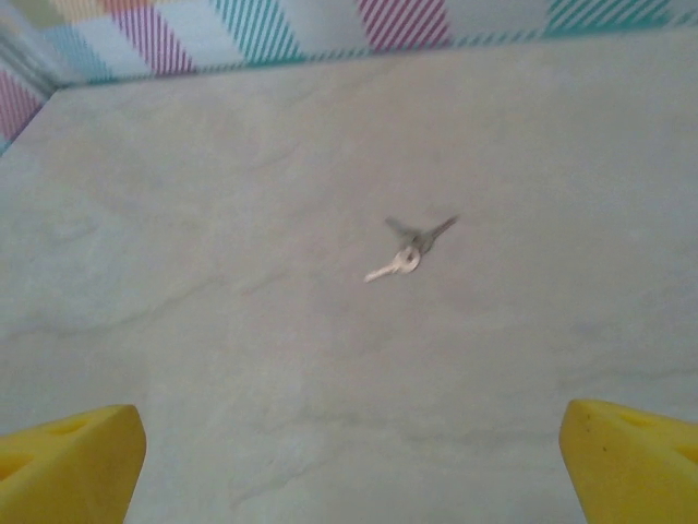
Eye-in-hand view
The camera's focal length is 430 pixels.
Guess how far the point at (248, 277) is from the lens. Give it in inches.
Its depth is about 13.5 inches.
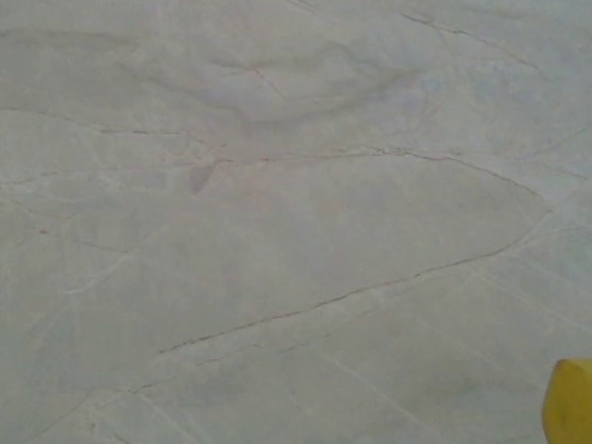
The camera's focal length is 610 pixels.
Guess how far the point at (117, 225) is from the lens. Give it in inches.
Its depth is about 6.5 inches.
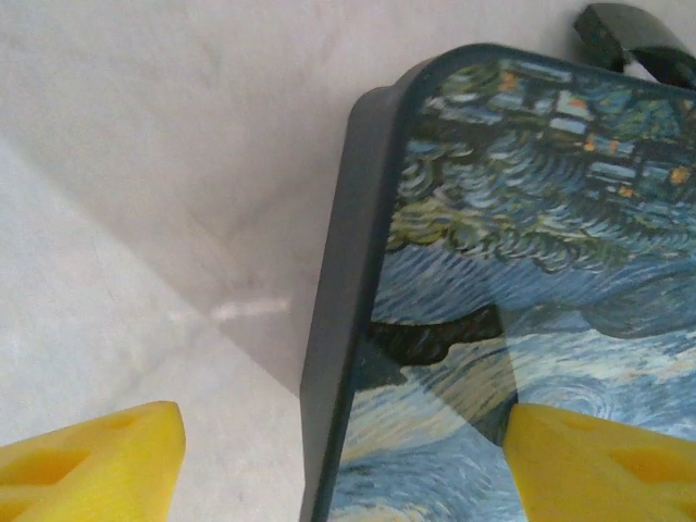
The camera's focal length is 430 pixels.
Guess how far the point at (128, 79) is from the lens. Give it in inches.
Its depth is about 4.9 inches.
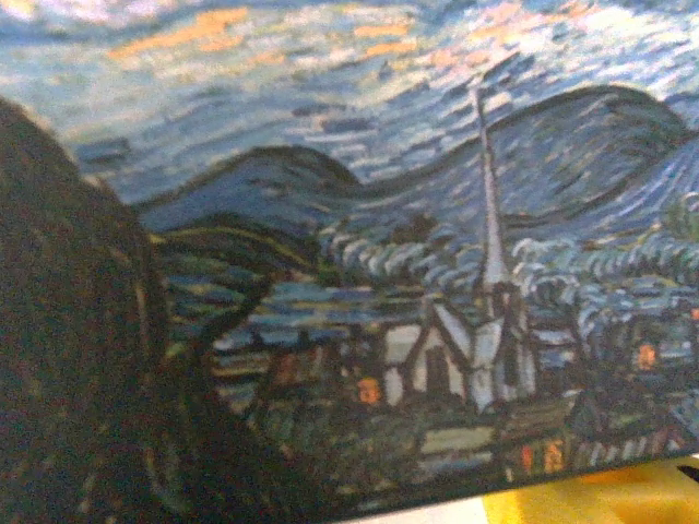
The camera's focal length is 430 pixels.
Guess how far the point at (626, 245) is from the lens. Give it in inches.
Its depth is about 2.0 inches.
